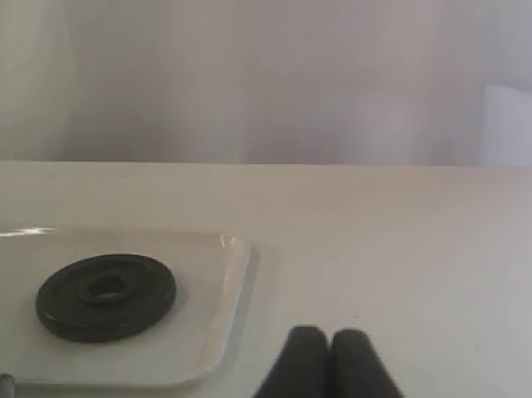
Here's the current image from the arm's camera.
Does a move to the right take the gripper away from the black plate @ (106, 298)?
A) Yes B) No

A) Yes

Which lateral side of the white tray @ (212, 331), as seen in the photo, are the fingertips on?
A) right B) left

A) right

